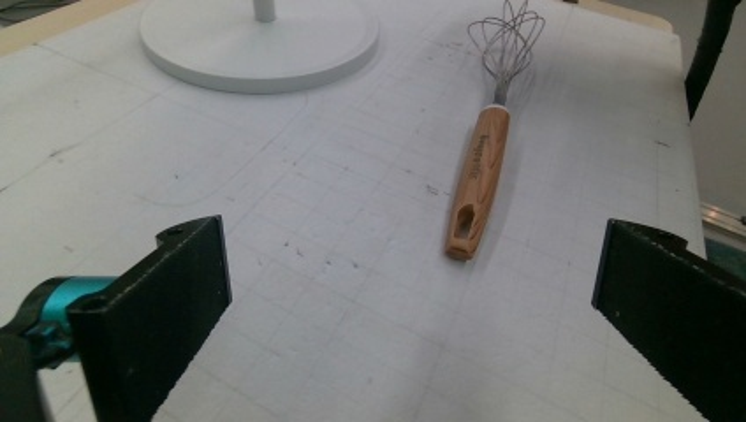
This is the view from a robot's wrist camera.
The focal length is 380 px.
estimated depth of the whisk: 40.0 cm
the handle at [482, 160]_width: 2.1 cm
